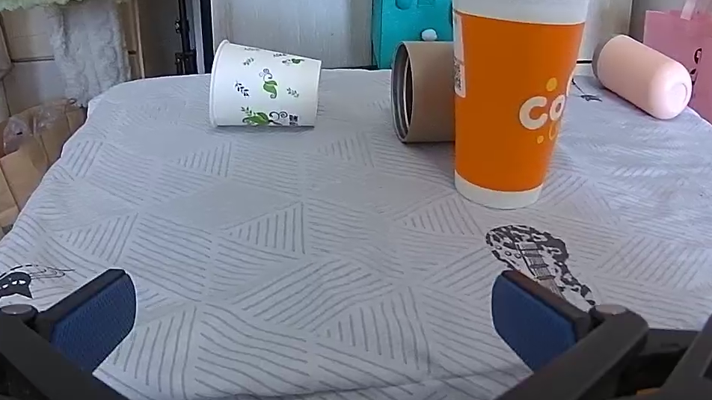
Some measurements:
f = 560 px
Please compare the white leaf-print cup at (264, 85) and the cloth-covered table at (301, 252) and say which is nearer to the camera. The cloth-covered table is closest.
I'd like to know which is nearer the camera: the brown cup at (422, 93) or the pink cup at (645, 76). The brown cup, I think.
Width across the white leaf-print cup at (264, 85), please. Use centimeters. About 8.2 cm, judging by the image.
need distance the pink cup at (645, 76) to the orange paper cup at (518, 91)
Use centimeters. Close to 27.6 cm.
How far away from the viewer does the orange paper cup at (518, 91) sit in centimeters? Around 29.6 cm.
